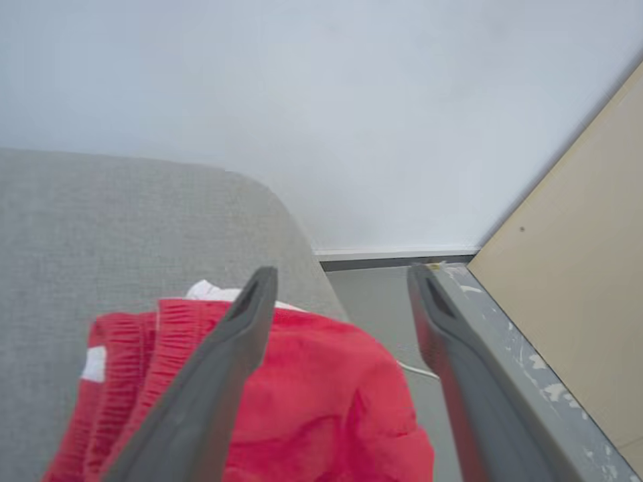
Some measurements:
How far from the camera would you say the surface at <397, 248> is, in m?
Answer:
approximately 0.751 meters
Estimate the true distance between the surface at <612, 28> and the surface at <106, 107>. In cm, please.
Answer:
approximately 80.1 centimeters
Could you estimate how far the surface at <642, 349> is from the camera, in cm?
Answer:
approximately 54.5 centimeters
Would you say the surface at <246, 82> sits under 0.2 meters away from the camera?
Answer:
no
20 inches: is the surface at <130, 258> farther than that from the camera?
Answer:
no
